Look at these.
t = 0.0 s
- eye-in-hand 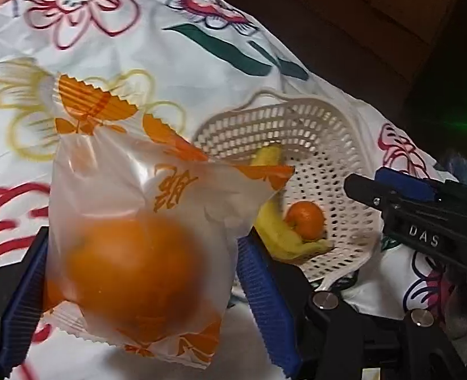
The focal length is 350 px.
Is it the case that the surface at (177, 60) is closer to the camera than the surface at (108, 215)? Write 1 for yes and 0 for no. 0
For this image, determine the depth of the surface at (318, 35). approximately 1870 mm
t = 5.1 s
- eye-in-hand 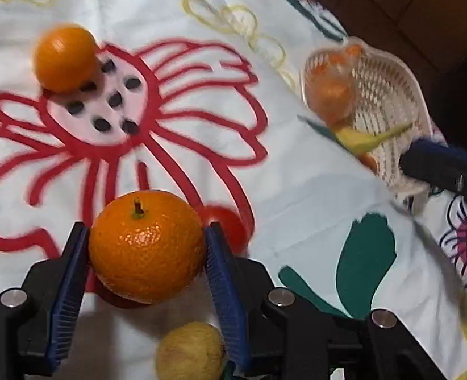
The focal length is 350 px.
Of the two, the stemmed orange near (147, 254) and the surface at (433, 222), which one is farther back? the surface at (433, 222)
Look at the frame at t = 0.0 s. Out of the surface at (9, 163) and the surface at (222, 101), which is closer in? the surface at (9, 163)
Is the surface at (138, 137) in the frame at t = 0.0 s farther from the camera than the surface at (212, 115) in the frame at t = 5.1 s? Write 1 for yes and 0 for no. 0
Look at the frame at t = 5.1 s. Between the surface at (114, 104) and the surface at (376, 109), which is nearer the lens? the surface at (114, 104)
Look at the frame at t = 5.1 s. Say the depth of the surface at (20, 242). approximately 119 mm
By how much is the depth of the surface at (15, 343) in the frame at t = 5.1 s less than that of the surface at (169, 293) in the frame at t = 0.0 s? 30 mm
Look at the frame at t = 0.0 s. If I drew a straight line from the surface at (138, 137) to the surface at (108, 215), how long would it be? approximately 24 mm
